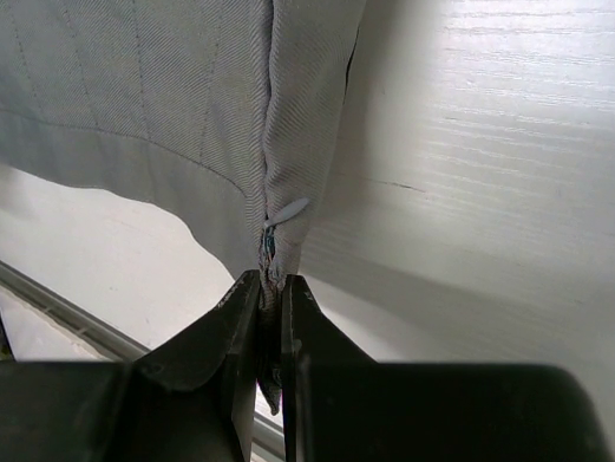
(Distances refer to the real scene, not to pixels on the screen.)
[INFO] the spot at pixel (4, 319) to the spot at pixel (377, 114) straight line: 19 inches.
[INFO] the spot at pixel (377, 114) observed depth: 6 inches.
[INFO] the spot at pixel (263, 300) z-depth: 5 inches.
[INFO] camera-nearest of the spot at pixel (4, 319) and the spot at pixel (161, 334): The spot at pixel (161, 334).
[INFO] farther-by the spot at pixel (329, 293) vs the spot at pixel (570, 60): 3 inches.
